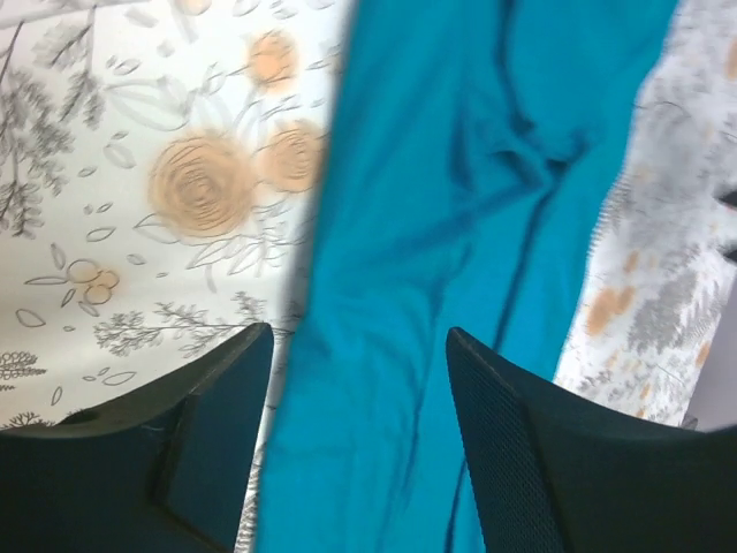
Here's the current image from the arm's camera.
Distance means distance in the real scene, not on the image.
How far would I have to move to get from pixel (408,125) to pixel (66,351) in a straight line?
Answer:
17.0cm
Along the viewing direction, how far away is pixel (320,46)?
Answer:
18.1cm
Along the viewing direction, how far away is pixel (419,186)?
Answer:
22.4cm
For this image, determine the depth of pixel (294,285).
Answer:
20.8cm
